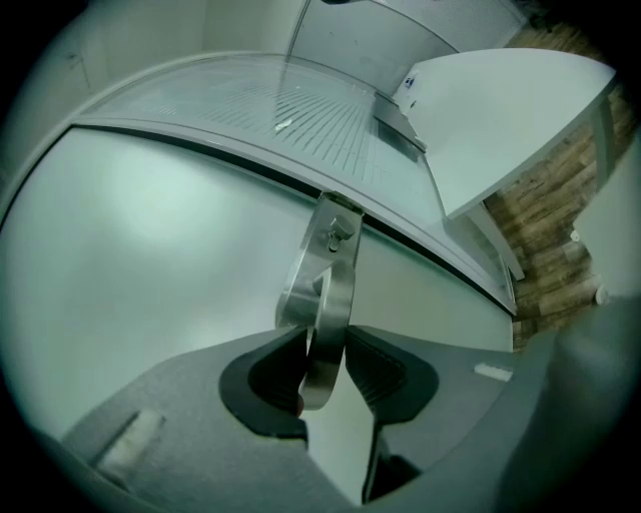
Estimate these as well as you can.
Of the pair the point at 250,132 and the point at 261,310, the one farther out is the point at 250,132.
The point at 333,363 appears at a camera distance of 0.095 m.
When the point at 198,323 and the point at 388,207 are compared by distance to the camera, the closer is the point at 198,323.
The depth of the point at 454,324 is 0.236 m.
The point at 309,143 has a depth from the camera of 0.255 m.
